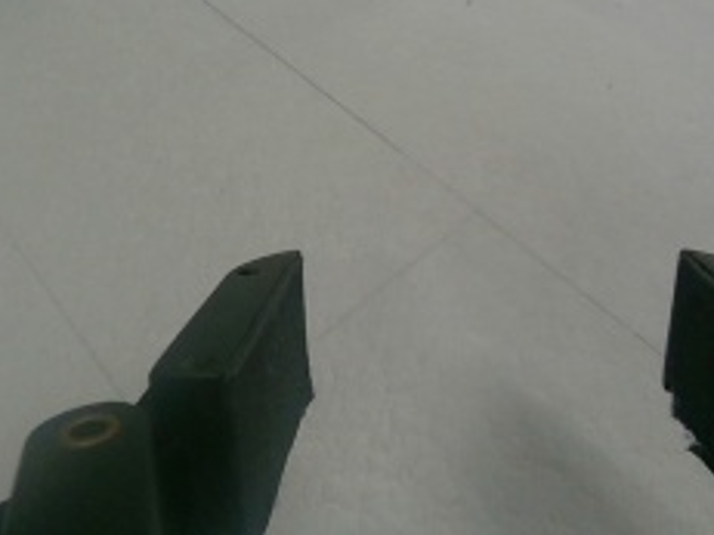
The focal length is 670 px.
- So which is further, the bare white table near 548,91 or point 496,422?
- The bare white table near 548,91, by depth.
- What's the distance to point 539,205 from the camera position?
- The camera is 17.2 centimeters from point 539,205.
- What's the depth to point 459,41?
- Maybe 21.1 centimeters.
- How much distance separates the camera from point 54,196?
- I'd estimate 19.5 centimeters.
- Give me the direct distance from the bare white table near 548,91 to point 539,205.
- Close to 4.4 centimeters.
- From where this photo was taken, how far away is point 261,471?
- The camera is 8.0 centimeters from point 261,471.
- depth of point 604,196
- About 17.1 centimeters from the camera.
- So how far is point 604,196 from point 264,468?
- Best guess: 12.4 centimeters.
